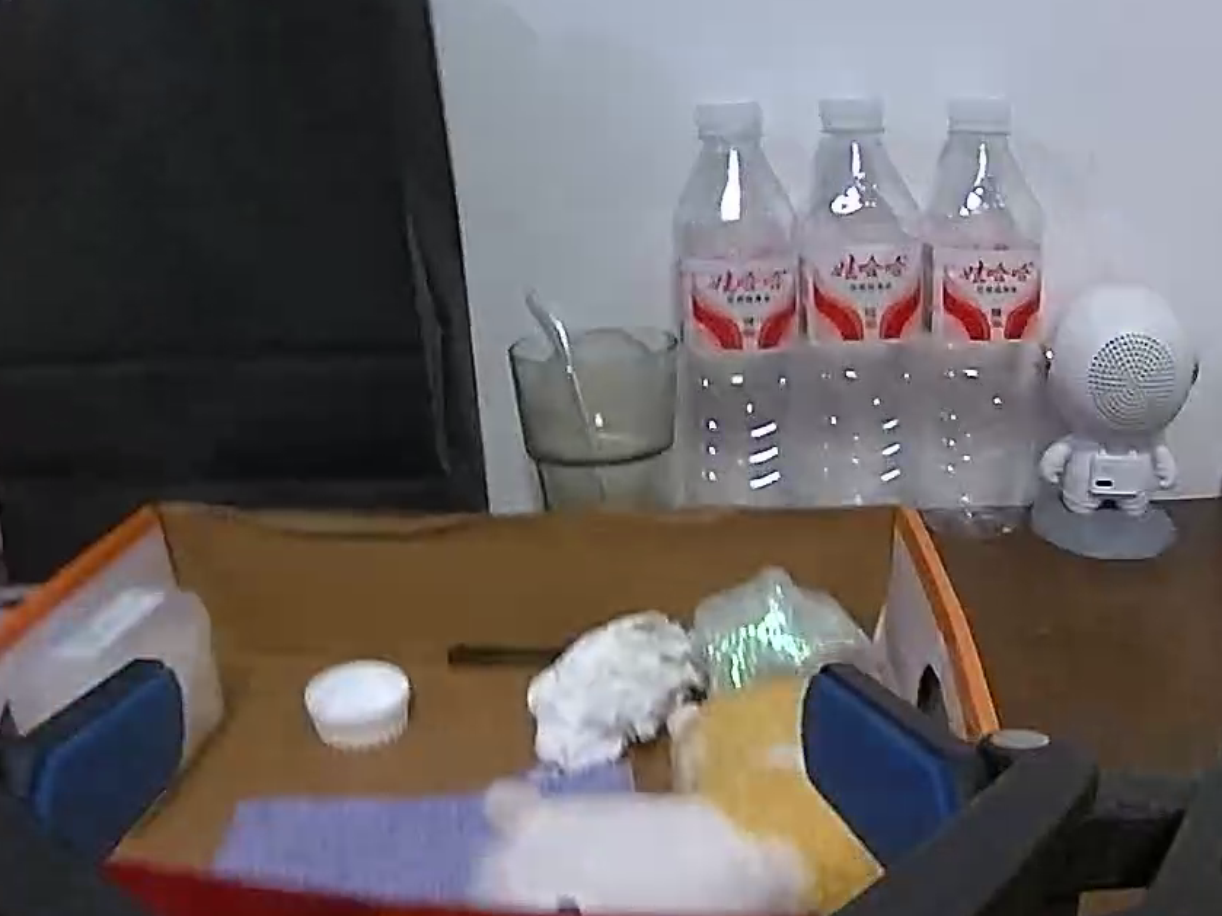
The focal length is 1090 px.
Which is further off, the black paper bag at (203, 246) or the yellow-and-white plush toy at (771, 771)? I'd go with the black paper bag.
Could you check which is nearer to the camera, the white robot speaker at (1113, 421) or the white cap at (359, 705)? I'd say the white cap.
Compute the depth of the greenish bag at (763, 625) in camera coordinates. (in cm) Looks like 37.4 centimeters.
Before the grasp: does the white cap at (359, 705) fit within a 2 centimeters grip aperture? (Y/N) N
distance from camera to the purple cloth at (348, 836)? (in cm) Close to 34.4 centimeters.
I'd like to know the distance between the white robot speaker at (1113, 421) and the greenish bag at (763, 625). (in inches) roughly 10.0 inches
